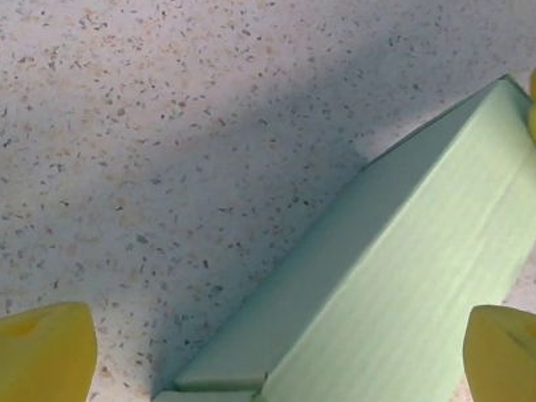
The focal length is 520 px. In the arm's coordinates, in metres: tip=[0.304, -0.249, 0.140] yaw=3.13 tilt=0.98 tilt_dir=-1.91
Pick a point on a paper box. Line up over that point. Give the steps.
Paper box: pixel (335, 366)
Going straight down, the gripper lands at: (135, 354)
Error right in the image ≈ 0.028 m
Error up in the image ≈ -0.006 m
Image right, in the arm's axes = (cos(yaw), sin(yaw)) = (cos(3.13), sin(3.13)) = (-1.000, 0.012)
Image up, in the arm's axes = (-sin(yaw), cos(yaw)) = (-0.012, -1.000)
Move = error right * image right + error up * image up = 0.028 * (-1.000, 0.012) + (-0.006) * (-0.012, -1.000) = (-0.028, 0.006) m
Goal = tip + move = (0.304, -0.249) + (-0.028, 0.006) = (0.276, -0.243) m
Length of the move = sqrt((-0.028)^2 + 0.006^2) = 0.029 m
Already lined up (within 0.02 m)? 0.029 >= 0.02, so no
